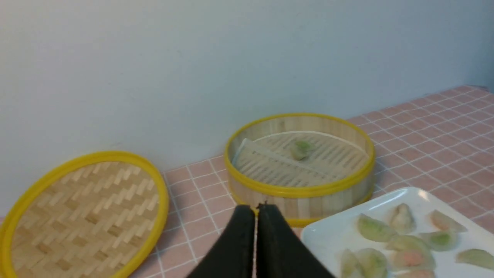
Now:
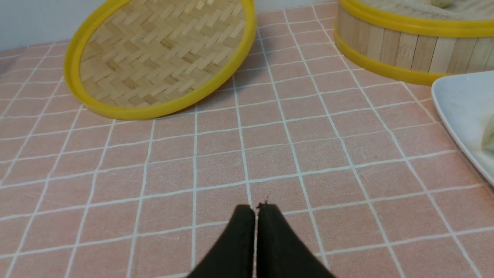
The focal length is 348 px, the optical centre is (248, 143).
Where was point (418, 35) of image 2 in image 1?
[284, 197]
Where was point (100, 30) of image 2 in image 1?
[26, 215]
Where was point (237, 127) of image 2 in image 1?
out of view
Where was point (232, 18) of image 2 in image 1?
[148, 192]
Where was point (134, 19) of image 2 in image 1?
[58, 200]
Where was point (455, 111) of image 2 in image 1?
[319, 250]
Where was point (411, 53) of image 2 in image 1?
[284, 208]
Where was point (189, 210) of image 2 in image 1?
out of view
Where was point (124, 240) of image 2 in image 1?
out of view
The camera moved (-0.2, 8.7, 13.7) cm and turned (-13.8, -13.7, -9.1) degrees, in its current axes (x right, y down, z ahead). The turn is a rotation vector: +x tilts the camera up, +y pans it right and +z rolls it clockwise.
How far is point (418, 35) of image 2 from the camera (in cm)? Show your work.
Match in image 1: (284, 197)
Lens distortion: small
Corrected for the turn = (284, 197) rotated by (13.8, 13.7, 9.1) degrees = (368, 125)
Disparity in y = 125 − 35 = 90 px
Pixels from centre = 125 − 143 = -18 px
Depth = (focal length × move down − pixels from centre × move ahead) / disparity = (348 × 8.7 − (-18) × 13.7) / 90 = (3027.6 − (-246.6)) / 90 = 3274.2 / 90 = 36.4 cm
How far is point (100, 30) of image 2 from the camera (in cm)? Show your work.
Match in image 1: (26, 215)
Lens distortion: small
Corrected for the turn = (26, 215) rotated by (13.8, 13.7, 9.1) degrees = (129, 101)
Disparity in y = 101 − 30 = 71 px
Pixels from centre = 101 − 143 = -42 px
Depth = (focal length × move down − pixels from centre × move ahead) / disparity = (348 × 8.7 − (-42) × 13.7) / 71 = (3027.6 − (-575.4)) / 71 = 3603 / 71 = 50.7 cm
